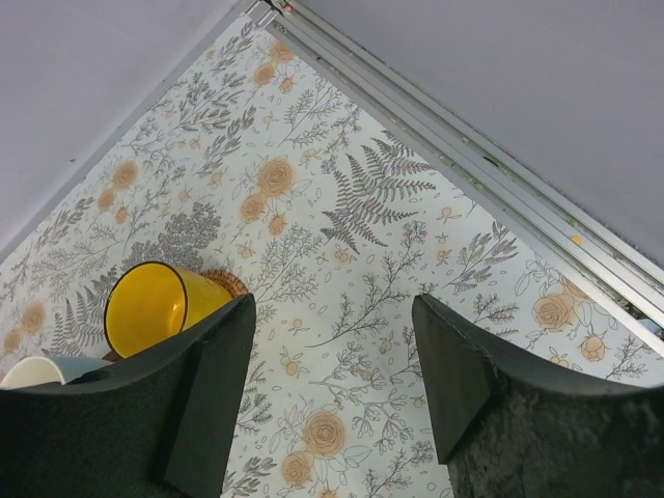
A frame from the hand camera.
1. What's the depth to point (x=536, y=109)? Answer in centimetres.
Approx. 29.0 centimetres
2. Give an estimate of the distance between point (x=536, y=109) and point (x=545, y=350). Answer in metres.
Approx. 0.186 metres
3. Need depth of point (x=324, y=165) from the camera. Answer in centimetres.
Approx. 43.2 centimetres
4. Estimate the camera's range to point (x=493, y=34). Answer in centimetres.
Approx. 26.6 centimetres
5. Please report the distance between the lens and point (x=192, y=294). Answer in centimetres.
Approx. 34.0 centimetres
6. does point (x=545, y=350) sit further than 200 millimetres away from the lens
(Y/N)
Y
